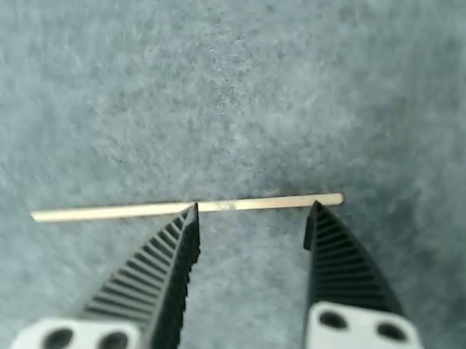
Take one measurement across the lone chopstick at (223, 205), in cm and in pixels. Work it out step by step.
Real size ≈ 17.5 cm
Edges: (31, 217), (343, 198)
Size in pixels = sqrt((343 - 31)^2 + (217 - 198)^2) = 313 px
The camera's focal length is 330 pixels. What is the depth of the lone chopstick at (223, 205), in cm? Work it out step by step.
Distance = focal length * real size / size in pixels = 330 * 17.5 / 313 = 18.5 cm
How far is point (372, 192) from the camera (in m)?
0.156
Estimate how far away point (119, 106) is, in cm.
19.6
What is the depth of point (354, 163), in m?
0.157
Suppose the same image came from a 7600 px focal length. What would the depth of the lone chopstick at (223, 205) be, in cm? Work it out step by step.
Distance = focal length * real size / size in pixels = 7600 * 17.5 / 313 = 424.9 cm
